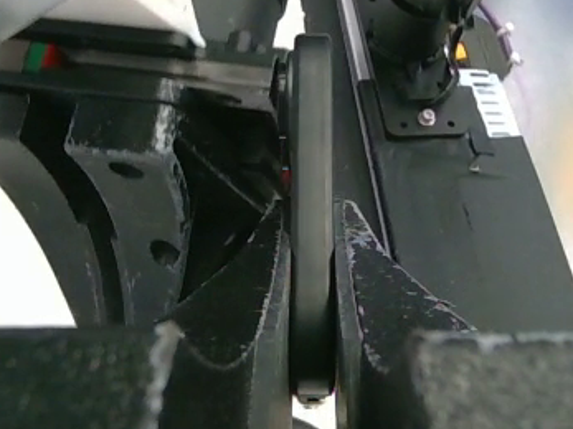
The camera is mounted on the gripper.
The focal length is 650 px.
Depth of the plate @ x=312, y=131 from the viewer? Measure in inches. approx. 4.8 inches
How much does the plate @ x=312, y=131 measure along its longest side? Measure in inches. approx. 2.7 inches
